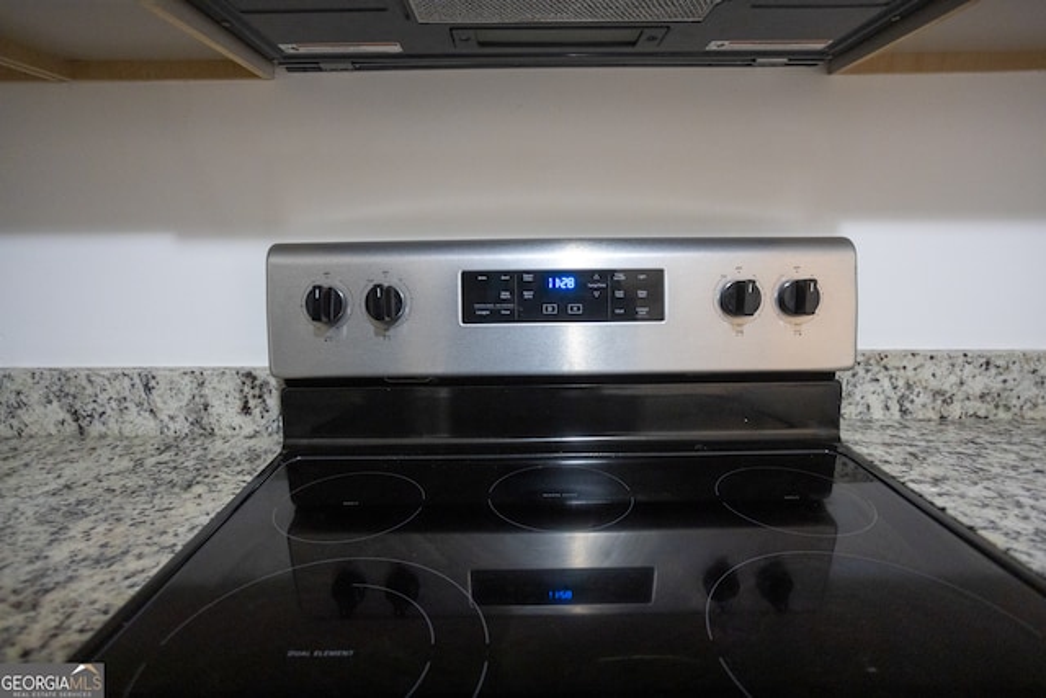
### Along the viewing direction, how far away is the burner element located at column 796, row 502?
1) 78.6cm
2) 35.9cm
1)

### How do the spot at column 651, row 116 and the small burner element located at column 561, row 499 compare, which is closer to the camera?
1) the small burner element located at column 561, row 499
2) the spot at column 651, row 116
1)

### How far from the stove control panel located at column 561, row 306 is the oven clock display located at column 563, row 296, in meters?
0.012m

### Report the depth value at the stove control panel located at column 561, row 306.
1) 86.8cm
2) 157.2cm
1)

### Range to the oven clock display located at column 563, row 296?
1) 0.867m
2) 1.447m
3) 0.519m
1)

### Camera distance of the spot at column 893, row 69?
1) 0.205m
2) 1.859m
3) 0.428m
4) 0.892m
4)

